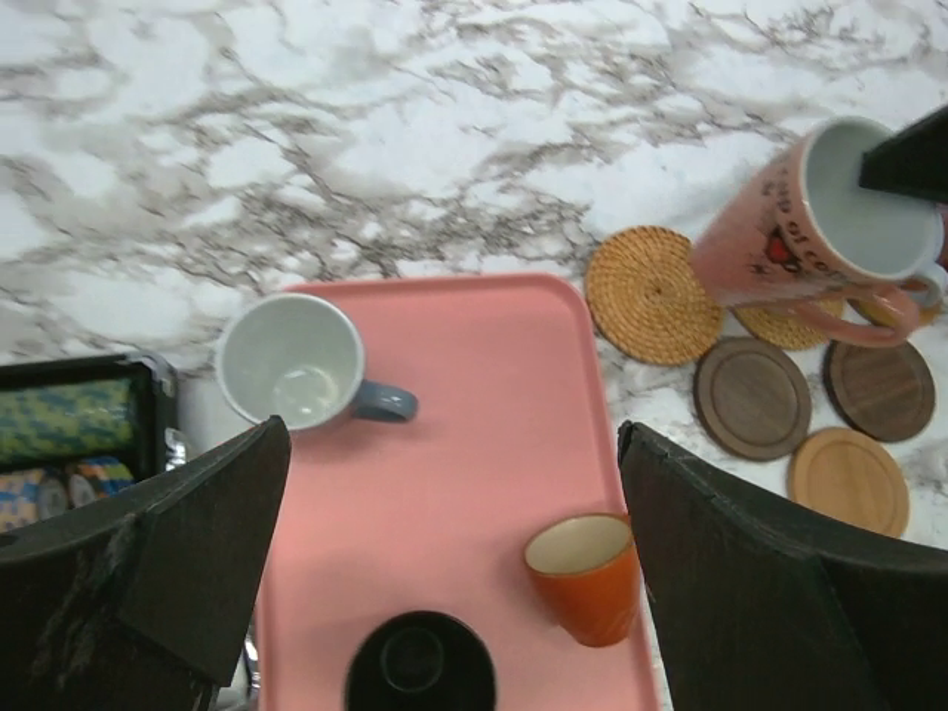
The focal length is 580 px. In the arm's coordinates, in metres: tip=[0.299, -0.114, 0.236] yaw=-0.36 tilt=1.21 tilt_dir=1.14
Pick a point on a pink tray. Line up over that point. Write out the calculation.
Pink tray: pixel (406, 517)
Going straight down, the gripper lands at: (410, 507)
Gap right in the image ≈ -0.002 m
Gap up in the image ≈ -0.007 m
Image right, in the arm's axes = (cos(yaw), sin(yaw)) = (cos(-0.36), sin(-0.36)) = (0.936, -0.352)
Image up, in the arm's axes = (-sin(yaw), cos(yaw)) = (0.352, 0.936)
Move = gap right · image right + gap up · image up = -0.002 · (0.936, -0.352) + (-0.007) · (0.352, 0.936) = (-0.004, -0.006) m
New position = tip + move = (0.299, -0.114) + (-0.004, -0.006) = (0.295, -0.120) m
Length of the move = √((-0.004)² + (-0.006)²) = 0.007 m
Lined up already (within 0.02 m)? 0.007 < 0.02, so yes
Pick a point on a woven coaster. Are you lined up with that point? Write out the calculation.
Woven coaster: pixel (649, 304)
Going straight down, the gripper lands at: (410, 507)
Gap right in the image ≈ 0.166 m
Gap up in the image ≈ 0.141 m
Image right, in the arm's axes = (cos(yaw), sin(yaw)) = (cos(-0.36), sin(-0.36)) = (0.936, -0.352)
Image up, in the arm's axes = (-sin(yaw), cos(yaw)) = (0.352, 0.936)
Move = gap right · image right + gap up · image up = 0.166 · (0.936, -0.352) + 0.141 · (0.352, 0.936) = (0.205, 0.074) m
New position = tip + move = (0.299, -0.114) + (0.205, 0.074) = (0.504, -0.040) m
Length of the move = √(0.205² + 0.074²) = 0.218 m
Lined up (within 0.02 m)? 0.218 ≥ 0.02, so no
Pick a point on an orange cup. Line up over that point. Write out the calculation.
Orange cup: pixel (581, 562)
Going straight down, the gripper lands at: (410, 507)
Gap right in the image ≈ 0.092 m
Gap up in the image ≈ -0.033 m
Image right, in the arm's axes = (cos(yaw), sin(yaw)) = (cos(-0.36), sin(-0.36)) = (0.936, -0.352)
Image up, in the arm's axes = (-sin(yaw), cos(yaw)) = (0.352, 0.936)
Move = gap right · image right + gap up · image up = 0.092 · (0.936, -0.352) + (-0.033) · (0.352, 0.936) = (0.074, -0.063) m
New position = tip + move = (0.299, -0.114) + (0.074, -0.063) = (0.373, -0.177) m
Length of the move = √(0.074² + (-0.063)²) = 0.097 m
Lined up already (within 0.02 m)? 0.097 ≥ 0.02, so no
